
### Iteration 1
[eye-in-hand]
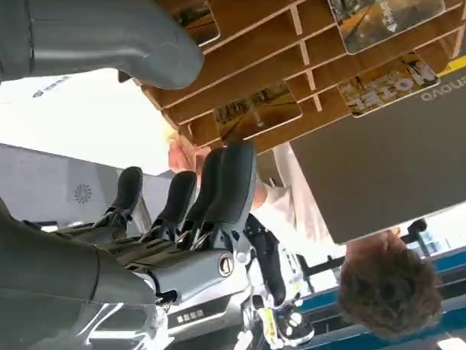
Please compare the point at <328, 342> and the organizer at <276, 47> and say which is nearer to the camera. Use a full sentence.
Weighing the point at <328, 342> against the organizer at <276, 47> for camera distance, the nearer is the organizer at <276, 47>.
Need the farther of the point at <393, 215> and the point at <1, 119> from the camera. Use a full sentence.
Comparing the point at <1, 119> and the point at <393, 215>, the more distant object is the point at <393, 215>.
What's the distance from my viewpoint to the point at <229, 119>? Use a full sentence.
The point at <229, 119> is at a depth of 23 centimeters.
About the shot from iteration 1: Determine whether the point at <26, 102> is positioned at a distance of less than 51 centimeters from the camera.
Yes.

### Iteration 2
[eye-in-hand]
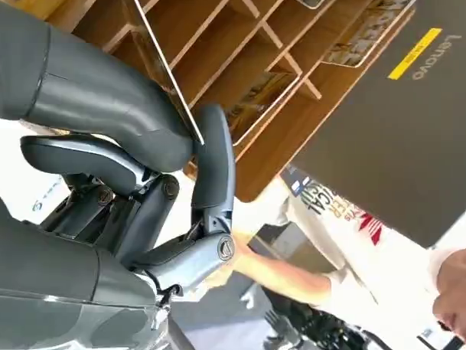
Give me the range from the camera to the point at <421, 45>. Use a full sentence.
The point at <421, 45> has a depth from the camera of 39 centimeters.
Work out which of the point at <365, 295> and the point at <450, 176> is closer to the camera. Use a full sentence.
In this photo, of the point at <365, 295> and the point at <450, 176>, the one closer to the camera is the point at <450, 176>.
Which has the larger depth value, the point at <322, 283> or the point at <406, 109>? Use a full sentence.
Comparing how far the point at <322, 283> and the point at <406, 109> are from the camera, the farther is the point at <322, 283>.
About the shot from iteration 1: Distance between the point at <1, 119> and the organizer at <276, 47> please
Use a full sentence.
A straight line from the point at <1, 119> to the organizer at <276, 47> would be 26 centimeters long.
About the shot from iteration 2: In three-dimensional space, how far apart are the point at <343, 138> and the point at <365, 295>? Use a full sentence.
Between the point at <343, 138> and the point at <365, 295>, the distance is 56 centimeters.
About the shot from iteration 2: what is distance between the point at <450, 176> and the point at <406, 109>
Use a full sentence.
The distance separating the point at <450, 176> and the point at <406, 109> is roughly 9 centimeters.
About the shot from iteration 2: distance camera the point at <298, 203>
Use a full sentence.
The estimated depth of the point at <298, 203> from the camera is 92 centimeters.
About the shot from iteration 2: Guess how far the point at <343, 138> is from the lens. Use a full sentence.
The camera's distance to the point at <343, 138> comes out to 38 centimeters.
